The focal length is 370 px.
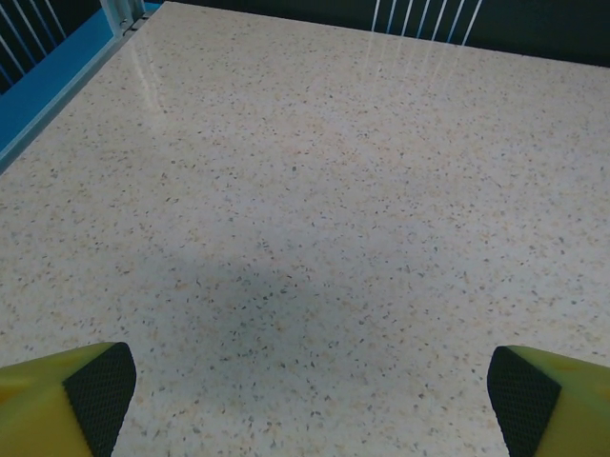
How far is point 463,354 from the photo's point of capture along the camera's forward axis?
0.223m

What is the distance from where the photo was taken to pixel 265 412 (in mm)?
200

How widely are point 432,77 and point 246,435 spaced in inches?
14.79

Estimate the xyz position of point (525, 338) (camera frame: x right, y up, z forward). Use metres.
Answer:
(0.138, -0.069, 0.231)

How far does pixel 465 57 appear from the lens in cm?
42.2

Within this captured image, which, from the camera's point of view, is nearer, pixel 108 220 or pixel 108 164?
pixel 108 220

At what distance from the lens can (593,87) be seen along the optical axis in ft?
1.307

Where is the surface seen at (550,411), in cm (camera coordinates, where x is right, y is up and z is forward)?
(4.7, -3.5, 7.0)

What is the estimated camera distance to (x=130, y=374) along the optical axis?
0.092 m

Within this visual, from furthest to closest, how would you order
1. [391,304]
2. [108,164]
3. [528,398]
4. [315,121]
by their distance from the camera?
[315,121]
[108,164]
[391,304]
[528,398]

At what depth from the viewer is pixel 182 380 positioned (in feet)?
0.682

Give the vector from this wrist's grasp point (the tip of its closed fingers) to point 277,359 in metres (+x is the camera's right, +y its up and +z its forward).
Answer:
(-0.017, -0.043, 0.124)

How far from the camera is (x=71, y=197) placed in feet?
0.917

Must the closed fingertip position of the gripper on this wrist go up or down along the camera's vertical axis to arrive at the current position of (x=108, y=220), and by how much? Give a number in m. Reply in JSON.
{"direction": "up", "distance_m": 0.040}

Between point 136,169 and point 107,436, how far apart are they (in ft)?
0.831

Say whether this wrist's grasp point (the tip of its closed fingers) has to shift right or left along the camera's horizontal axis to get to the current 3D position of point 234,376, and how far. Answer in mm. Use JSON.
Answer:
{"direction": "left", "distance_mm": 41}

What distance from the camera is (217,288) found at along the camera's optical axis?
24.2 cm

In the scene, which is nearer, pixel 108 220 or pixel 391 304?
pixel 391 304

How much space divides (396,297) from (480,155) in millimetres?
168

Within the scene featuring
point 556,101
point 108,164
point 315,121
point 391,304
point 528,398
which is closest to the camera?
point 528,398

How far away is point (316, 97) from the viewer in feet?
1.195

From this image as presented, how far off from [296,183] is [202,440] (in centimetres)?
18.7

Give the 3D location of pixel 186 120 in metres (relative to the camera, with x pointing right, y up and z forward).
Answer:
(-0.108, 0.098, 0.337)

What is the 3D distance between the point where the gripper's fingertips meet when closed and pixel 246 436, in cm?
12.9

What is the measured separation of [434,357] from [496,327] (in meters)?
0.048

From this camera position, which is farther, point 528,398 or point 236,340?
point 236,340

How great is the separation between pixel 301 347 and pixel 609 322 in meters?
0.202
